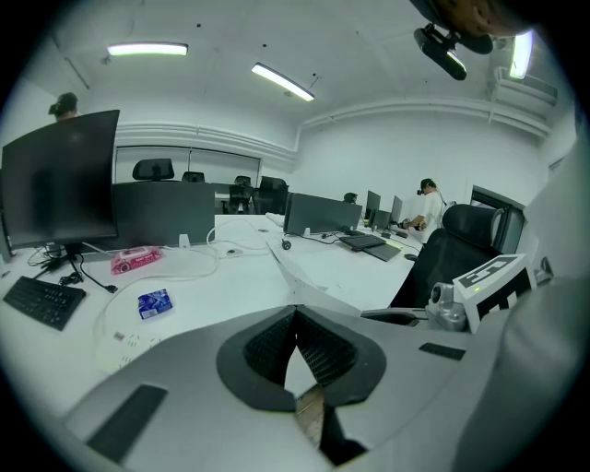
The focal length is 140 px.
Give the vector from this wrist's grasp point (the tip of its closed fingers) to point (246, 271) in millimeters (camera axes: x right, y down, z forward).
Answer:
(-161, 51, 310)

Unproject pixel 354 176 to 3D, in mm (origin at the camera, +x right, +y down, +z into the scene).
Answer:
(1176, -1232, 2509)

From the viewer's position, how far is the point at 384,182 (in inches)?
82.60

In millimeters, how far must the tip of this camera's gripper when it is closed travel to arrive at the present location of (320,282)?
326

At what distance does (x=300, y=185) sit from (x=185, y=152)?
2944 millimetres

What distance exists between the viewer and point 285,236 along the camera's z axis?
0.812 m

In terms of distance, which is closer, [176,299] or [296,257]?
[176,299]

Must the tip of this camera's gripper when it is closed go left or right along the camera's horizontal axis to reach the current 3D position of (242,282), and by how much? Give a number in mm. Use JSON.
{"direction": "left", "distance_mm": 154}

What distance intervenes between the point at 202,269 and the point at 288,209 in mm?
512

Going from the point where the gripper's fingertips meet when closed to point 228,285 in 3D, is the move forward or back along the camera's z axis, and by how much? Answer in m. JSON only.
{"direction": "forward", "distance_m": 0.232}

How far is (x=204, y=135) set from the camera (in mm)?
2101

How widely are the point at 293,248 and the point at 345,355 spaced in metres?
0.604

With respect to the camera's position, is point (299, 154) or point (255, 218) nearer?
point (255, 218)

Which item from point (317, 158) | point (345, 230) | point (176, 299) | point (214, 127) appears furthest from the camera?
point (317, 158)

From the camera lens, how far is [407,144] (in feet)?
5.519

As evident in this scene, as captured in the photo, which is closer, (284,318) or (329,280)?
(284,318)

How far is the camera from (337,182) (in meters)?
2.811

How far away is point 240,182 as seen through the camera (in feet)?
8.346

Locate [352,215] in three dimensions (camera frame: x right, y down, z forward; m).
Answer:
(0.486, -0.197, 1.121)

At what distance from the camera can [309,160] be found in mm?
3346

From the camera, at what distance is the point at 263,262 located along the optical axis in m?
0.491

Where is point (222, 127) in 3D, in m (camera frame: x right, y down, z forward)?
(-1.466, -2.246, 2.186)

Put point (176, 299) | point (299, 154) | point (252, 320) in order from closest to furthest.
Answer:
point (252, 320)
point (176, 299)
point (299, 154)

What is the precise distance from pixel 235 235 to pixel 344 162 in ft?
9.321

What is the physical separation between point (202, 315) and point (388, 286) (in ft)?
1.904

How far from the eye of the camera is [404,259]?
746 mm

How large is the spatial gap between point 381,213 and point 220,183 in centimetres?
324.1
